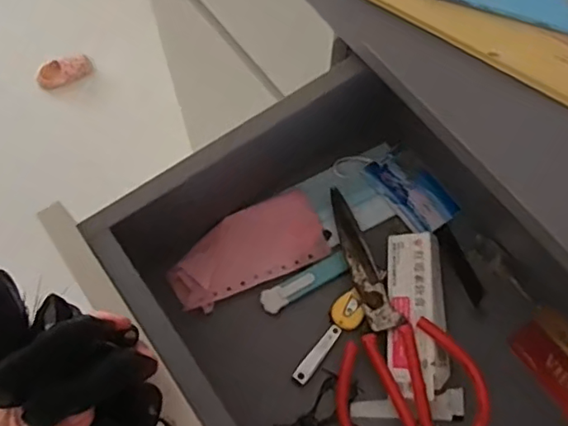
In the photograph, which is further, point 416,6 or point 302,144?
point 302,144

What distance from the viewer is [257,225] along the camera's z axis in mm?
504

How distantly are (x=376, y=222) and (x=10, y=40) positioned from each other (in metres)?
1.819

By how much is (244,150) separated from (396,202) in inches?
6.23

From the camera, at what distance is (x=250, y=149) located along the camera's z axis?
1.449 feet

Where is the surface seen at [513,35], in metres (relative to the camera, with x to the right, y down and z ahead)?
(0.171, -0.133, 0.425)

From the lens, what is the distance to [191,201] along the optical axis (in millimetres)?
439

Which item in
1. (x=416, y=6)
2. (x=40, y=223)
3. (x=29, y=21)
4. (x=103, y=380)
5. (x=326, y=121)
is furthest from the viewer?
(x=29, y=21)

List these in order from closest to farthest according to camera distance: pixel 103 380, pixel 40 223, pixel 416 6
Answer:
pixel 103 380 < pixel 40 223 < pixel 416 6

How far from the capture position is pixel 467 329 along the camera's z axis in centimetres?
47.7

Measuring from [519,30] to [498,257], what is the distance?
18.7 centimetres

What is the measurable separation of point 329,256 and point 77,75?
1.349 metres

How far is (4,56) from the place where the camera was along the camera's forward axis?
191.3cm

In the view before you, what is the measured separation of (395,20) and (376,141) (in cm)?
12.7

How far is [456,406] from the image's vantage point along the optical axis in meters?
0.448

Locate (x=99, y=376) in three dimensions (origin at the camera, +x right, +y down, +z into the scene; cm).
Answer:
(-8.8, 7.8, 27.0)

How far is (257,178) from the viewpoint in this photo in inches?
19.28

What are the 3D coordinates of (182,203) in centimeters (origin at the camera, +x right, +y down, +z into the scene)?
(-7.7, -0.7, 43.2)

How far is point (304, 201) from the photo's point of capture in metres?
0.511

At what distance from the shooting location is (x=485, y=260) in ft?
1.625

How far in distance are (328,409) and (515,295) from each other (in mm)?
183

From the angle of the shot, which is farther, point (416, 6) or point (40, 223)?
point (416, 6)

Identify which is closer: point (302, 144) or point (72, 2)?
point (302, 144)
